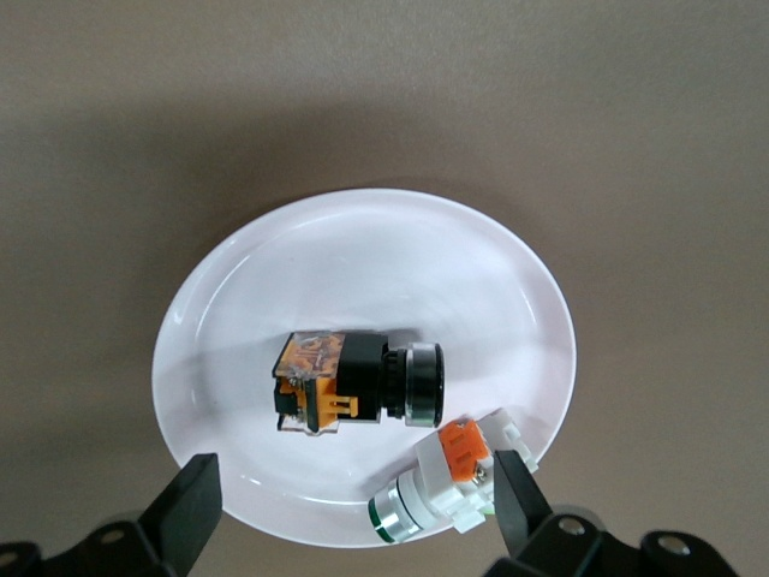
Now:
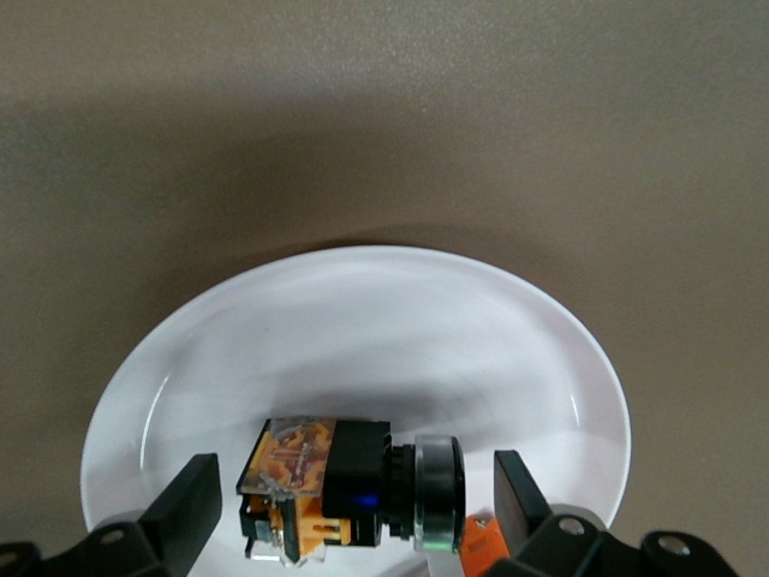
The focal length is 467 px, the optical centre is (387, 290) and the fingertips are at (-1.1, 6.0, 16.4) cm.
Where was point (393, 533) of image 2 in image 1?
[390, 412]
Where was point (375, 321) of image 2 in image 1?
[378, 253]
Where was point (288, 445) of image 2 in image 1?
[309, 348]
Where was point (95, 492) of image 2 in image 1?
[162, 387]
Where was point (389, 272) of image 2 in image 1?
[389, 212]
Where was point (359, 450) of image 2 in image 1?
[364, 350]
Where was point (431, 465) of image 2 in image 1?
[419, 361]
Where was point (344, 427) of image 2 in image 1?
[351, 337]
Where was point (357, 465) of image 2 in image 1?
[362, 358]
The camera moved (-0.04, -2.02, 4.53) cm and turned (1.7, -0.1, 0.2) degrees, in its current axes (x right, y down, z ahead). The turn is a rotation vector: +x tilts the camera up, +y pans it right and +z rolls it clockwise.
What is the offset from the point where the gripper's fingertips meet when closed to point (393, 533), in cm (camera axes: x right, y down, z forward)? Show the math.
Same point in image 1: (390, 412)
Lens distortion: small
Corrected for the turn = (390, 412) rotated by (-1.7, 0.1, -0.2) degrees = (391, 427)
Disparity in y = 427 - 533 = -106 px
Pixels from centre = 427 - 290 = 137 px
Depth = (focal length × move down - pixels from centre × move ahead) / disparity = (467 × (-2.02) - 137 × 4.53) / (-106) = (-943.34 - 620.61) / (-106) = -1563.95 / (-106) = 14.8 cm
Right of the camera = (x - centre x) × depth / focal length = (393 - 387) × 14.8 / 467 = 0.2 cm
Down from the camera = (y - centre y) × depth / focal length = (533 - 290) × 14.8 / 467 = 7.7 cm
From the fingertips = (right, down, depth) - fingertips = (0.2, 7.7, 14.8) - (-1.1, 6.0, 16.4) = (1.3, 1.7, -1.6) cm
Between the fingers? maybe
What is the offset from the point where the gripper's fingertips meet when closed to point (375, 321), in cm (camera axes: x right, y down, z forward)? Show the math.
Same point in image 1: (378, 253)
Lens distortion: small
Corrected for the turn = (378, 253) rotated by (-1.7, 0.1, -0.2) degrees = (379, 267)
Disparity in y = 267 - 321 = -54 px
Pixels from centre = 267 - 290 = -23 px
Depth = (focal length × move down - pixels from centre × move ahead) / disparity = (467 × (-2.02) - (-23) × 4.53) / (-54) = (-943.34 - (-104.19)) / (-54) = -839.15 / (-54) = 15.5 cm
Right of the camera = (x - centre x) × depth / focal length = (375 - 387) × 15.5 / 467 = -0.4 cm
Down from the camera = (y - centre y) × depth / focal length = (321 - 290) × 15.5 / 467 = 1.0 cm
From the fingertips = (right, down, depth) - fingertips = (-0.4, 1.0, 15.5) - (-1.1, 6.0, 16.4) = (0.7, -5.0, -0.9) cm
Between the fingers? no
